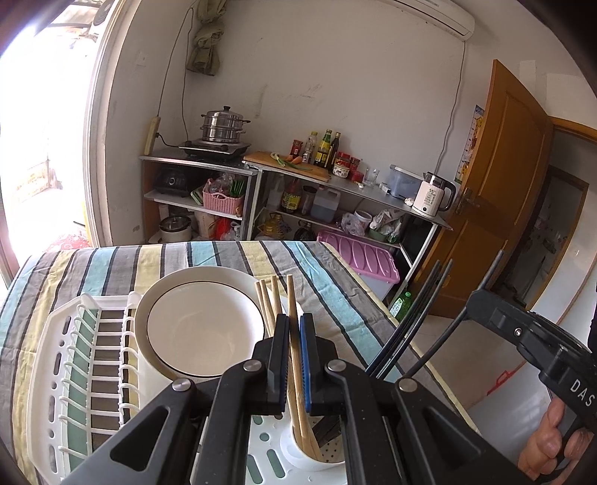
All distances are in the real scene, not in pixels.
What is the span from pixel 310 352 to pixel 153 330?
171 mm

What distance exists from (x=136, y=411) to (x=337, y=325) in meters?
0.305

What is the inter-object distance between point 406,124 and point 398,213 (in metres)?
0.639

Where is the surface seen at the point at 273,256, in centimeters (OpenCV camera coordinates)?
(-4.5, -1.0, 46.0)

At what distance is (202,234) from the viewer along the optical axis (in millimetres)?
1523

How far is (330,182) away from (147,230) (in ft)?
4.031

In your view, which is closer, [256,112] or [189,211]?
[256,112]

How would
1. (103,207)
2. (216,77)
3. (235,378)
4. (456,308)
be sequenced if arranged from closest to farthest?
(235,378), (103,207), (216,77), (456,308)

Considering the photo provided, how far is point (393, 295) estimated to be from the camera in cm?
145.6

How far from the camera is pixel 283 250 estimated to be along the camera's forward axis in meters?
0.487

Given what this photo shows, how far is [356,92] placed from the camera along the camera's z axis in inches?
45.76

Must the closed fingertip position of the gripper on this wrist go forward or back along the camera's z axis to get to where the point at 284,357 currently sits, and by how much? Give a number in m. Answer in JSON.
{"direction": "back", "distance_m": 0.043}

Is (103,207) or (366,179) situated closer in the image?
(103,207)

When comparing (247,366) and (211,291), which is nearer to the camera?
(247,366)

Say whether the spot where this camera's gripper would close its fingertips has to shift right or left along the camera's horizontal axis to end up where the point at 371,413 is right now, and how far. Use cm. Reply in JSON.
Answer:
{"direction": "right", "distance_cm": 2.3}

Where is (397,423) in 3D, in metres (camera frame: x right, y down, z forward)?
(0.035, 0.056, 0.059)

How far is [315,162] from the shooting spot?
1394mm

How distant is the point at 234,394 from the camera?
0.209 ft

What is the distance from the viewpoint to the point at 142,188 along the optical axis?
114.6cm

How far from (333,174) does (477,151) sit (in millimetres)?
944

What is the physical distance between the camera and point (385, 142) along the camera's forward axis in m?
1.308

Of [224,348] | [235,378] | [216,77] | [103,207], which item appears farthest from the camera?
[216,77]

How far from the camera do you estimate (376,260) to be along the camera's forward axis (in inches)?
54.57

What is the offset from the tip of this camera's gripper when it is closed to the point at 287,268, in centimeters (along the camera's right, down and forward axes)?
(-1.6, -2.2, 31.3)

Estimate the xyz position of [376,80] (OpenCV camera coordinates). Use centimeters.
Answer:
(53.4, -119.8, 108.9)

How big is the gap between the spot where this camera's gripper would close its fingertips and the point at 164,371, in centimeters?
12.2
